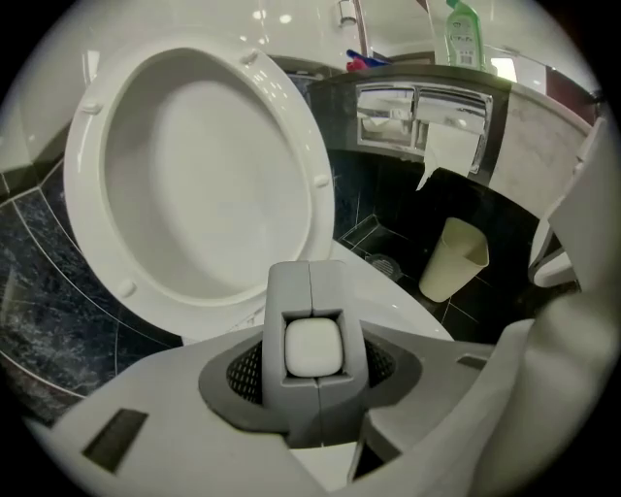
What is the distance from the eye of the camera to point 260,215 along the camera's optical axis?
0.693ft

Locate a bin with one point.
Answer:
(453, 260)

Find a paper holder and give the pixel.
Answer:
[417, 117]

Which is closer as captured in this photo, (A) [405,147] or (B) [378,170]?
(A) [405,147]

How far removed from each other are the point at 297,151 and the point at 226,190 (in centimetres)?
10.7

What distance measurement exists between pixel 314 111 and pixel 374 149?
0.802 ft

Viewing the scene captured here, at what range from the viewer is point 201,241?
0.179 metres

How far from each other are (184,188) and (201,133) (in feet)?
0.242

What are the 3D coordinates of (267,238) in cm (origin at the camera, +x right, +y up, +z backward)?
(-6.2, 1.3, -22.3)

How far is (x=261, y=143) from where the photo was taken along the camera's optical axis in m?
0.161

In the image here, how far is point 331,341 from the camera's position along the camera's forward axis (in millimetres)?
72

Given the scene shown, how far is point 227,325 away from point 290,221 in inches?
7.37

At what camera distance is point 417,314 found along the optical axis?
0.692ft

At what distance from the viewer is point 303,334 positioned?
0.073 meters

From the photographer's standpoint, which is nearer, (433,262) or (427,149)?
(427,149)

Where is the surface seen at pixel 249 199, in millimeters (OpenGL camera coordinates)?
(-82, 68, -197)

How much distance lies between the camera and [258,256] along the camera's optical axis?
22.4 centimetres

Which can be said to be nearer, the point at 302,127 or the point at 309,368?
the point at 309,368

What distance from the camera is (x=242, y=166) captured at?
6.87 inches
